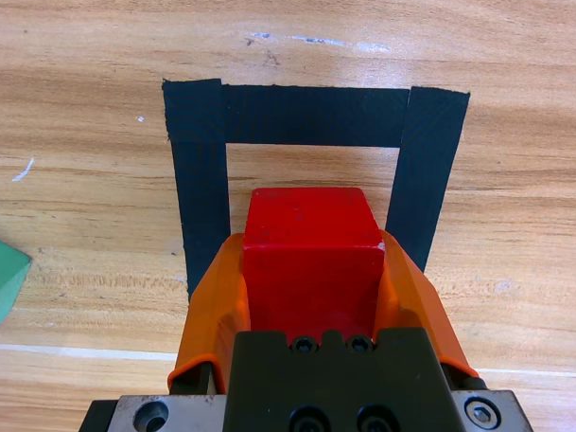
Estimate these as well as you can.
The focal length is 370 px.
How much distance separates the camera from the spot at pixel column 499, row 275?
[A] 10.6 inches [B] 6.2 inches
[B] 6.2 inches
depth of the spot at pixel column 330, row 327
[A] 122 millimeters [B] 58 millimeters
[A] 122 millimeters
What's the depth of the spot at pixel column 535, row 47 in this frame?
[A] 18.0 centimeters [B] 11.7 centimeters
[B] 11.7 centimeters
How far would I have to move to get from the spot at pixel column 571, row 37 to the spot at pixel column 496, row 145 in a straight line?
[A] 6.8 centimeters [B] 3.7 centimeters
[B] 3.7 centimeters
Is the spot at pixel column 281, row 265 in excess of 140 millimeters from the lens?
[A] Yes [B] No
[B] No
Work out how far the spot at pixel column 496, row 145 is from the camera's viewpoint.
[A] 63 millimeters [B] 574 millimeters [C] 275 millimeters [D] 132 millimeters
[D] 132 millimeters
